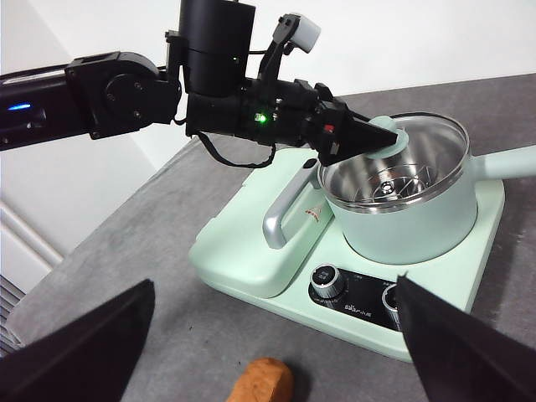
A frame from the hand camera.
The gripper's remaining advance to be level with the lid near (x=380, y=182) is 28 cm.
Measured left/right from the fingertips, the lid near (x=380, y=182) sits 11 cm right.
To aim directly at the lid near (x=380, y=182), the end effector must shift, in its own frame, down.
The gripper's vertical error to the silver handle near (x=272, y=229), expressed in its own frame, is 12 cm down.
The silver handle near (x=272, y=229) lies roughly 32 cm from the fingertips.
